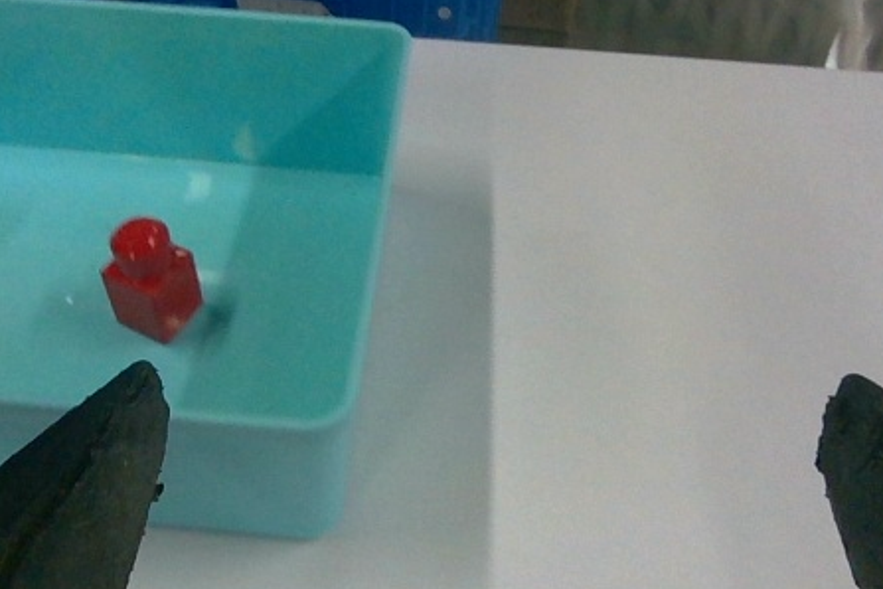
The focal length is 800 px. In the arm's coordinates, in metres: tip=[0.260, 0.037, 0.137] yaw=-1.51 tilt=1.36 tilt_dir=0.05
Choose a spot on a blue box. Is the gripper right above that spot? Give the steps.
Blue box: at (368, 137)
Going straight down, the gripper lands: below the image
Offset right in the image ≈ -0.034 m
Offset up in the image ≈ 0.305 m
Image right, in the arm's axes = (cos(yaw), sin(yaw)) = (cos(-1.51), sin(-1.51)) = (0.061, -0.998)
Image up, in the arm's axes = (-sin(yaw), cos(yaw)) = (0.998, 0.061)
Move = offset right · image right + offset up · image up = -0.034 · (0.061, -0.998) + 0.305 · (0.998, 0.061) = (0.302, 0.053) m
Target = tip + move = (0.260, 0.037) + (0.302, 0.053) = (0.562, 0.090) m
Length of the move = √(0.302² + 0.053²) = 0.307 m
Lined up (within 0.02 m)? 0.307 ≥ 0.02, so no
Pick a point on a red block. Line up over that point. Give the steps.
Red block: at (153, 277)
Going straight down, the gripper lands: below the image
Offset right in the image ≈ -0.123 m
Offset up in the image ≈ 0.184 m
Image right, in the arm's axes = (cos(yaw), sin(yaw)) = (cos(-1.51), sin(-1.51)) = (0.061, -0.998)
Image up, in the arm's axes = (-sin(yaw), cos(yaw)) = (0.998, 0.061)
Move = offset right · image right + offset up · image up = -0.123 · (0.061, -0.998) + 0.184 · (0.998, 0.061) = (0.176, 0.134) m
Target = tip + move = (0.260, 0.037) + (0.176, 0.134) = (0.436, 0.171) m
Length of the move = √(0.176² + 0.134²) = 0.221 m
Lined up before moving (within 0.02 m)? 0.221 ≥ 0.02, so no
